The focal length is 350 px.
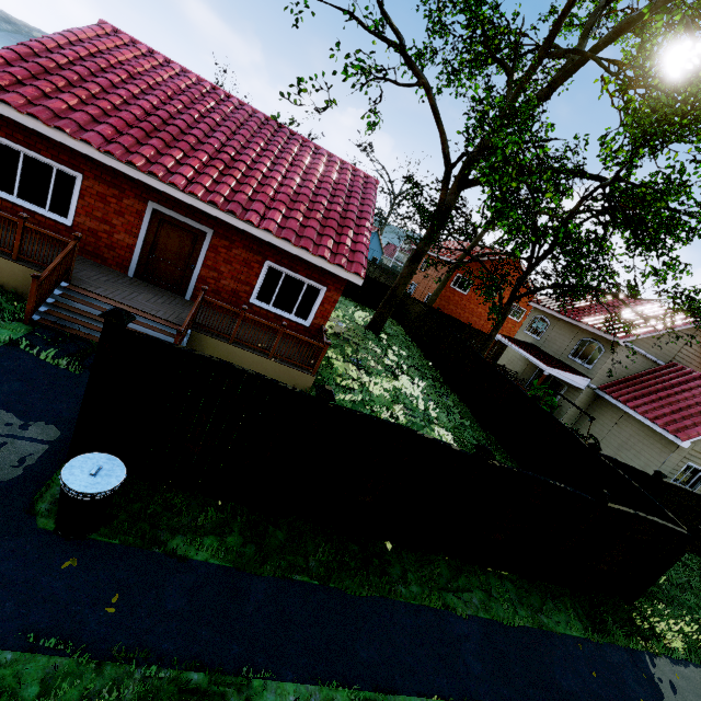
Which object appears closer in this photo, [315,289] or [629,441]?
[315,289]

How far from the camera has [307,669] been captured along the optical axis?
434 cm

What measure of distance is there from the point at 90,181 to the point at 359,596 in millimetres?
11461

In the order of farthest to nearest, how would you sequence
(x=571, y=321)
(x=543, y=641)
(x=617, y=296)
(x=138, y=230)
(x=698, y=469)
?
(x=571, y=321)
(x=698, y=469)
(x=617, y=296)
(x=138, y=230)
(x=543, y=641)

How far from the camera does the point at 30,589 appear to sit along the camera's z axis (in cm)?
380

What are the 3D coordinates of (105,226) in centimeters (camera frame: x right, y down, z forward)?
(-673, -342, 964)

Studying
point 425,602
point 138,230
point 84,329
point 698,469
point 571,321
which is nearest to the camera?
point 425,602

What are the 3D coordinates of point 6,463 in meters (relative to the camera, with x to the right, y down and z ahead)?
(-4.73, 1.56, 4.81)

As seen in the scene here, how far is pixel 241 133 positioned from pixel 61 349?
8.66m

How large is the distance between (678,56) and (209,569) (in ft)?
67.5

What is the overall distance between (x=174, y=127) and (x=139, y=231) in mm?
3220

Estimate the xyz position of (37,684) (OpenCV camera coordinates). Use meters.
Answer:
(-2.91, 3.10, 3.26)

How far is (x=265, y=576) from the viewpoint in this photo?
5133mm

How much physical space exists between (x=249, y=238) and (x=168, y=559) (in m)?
8.22

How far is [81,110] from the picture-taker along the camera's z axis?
8.78 m

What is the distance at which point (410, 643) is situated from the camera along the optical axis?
207 inches

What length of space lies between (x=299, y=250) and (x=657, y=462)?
2000 centimetres

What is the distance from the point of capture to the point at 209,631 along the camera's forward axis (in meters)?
4.23

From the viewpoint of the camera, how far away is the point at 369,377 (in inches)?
562

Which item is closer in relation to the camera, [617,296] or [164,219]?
[164,219]

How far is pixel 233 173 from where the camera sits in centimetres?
1015

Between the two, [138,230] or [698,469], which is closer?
[138,230]

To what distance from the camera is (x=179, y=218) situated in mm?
9766
